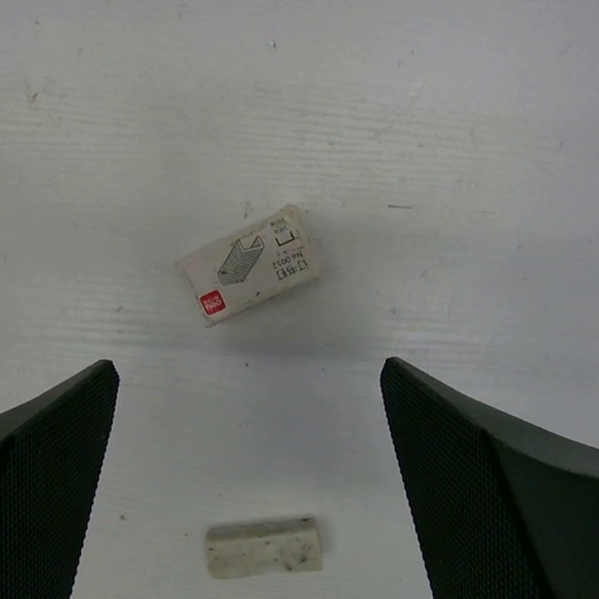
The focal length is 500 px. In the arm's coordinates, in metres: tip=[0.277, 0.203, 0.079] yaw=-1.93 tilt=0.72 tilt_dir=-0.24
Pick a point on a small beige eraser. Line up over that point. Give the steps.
Small beige eraser: pixel (248, 268)
Spot straight below the gripper: (268, 316)
Gap right in the image ≈ -0.007 m
Gap up in the image ≈ 0.022 m
Image right, in the arm's axes = (cos(yaw), sin(yaw)) = (cos(-1.93), sin(-1.93)) = (-0.352, -0.936)
Image up, in the arm's axes = (-sin(yaw), cos(yaw)) = (0.936, -0.352)
Move = gap right × image right + gap up × image up = -0.007 × (-0.352, -0.936) + 0.022 × (0.936, -0.352) = (0.023, -0.001) m
Goal = tip + move = (0.277, 0.203) + (0.023, -0.001) = (0.300, 0.202) m
Distance to move = √(0.023² + (-0.001)²) = 0.023 m
Lined up already (within 0.02 m)? 0.023 ≥ 0.02, so no
